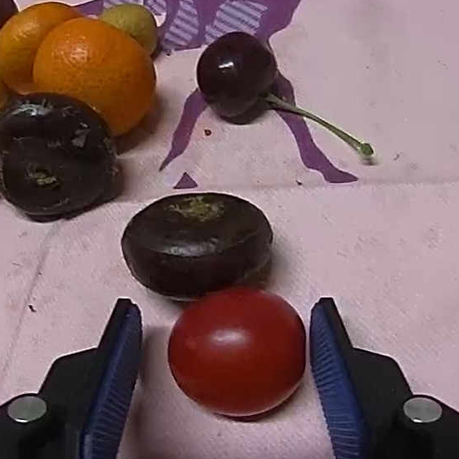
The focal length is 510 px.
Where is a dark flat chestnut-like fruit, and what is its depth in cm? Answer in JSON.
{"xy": [197, 242], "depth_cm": 12.0}
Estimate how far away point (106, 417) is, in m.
0.083
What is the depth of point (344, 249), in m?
0.137
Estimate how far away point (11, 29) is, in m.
0.186
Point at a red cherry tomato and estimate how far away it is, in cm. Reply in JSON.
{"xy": [237, 352], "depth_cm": 10.2}
